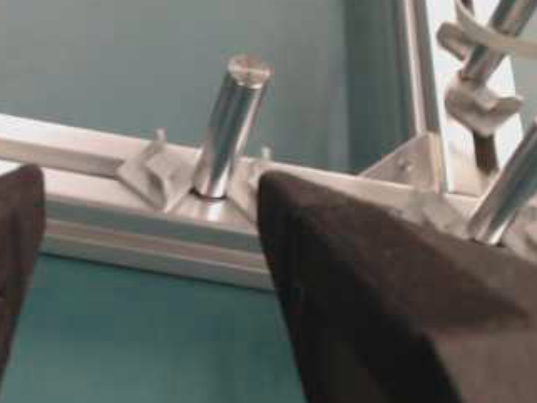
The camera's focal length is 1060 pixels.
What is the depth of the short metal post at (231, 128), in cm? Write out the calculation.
Physical size ≈ 1.3 cm
Edge pixels: (209, 121), (250, 134)
Size in the image = √((250 − 209)² + (134 − 121)²) = 43 px
Depth = focal length × physical size / size in the image = 1060 × 1.3 / 43 = 32.0 cm
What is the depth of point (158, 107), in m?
0.390
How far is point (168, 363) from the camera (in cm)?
32.2
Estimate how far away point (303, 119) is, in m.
0.398
